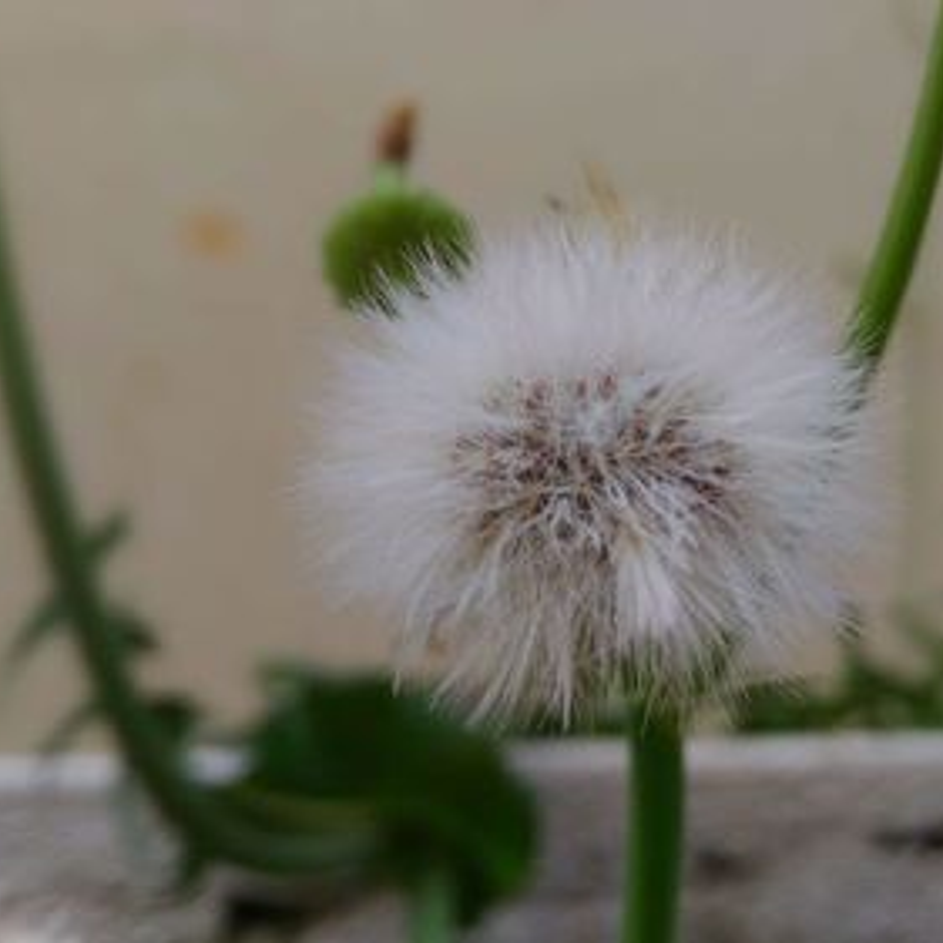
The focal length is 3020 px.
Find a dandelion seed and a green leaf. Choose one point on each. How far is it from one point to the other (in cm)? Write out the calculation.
Dandelion seed: pixel (595, 471), depth ≈ 15.2 cm
Green leaf: pixel (390, 780), depth ≈ 20.4 cm
Gap across the image ≈ 2.5 cm
Depth gap = 20.4 - 15.2 = 5.2 cm
Total distance = √(gap across the image² + depth gap²) = √(2.5² + 5.2²) = 5.8 cm
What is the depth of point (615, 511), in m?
0.15
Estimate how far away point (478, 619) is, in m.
0.15
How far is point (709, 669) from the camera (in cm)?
15.1
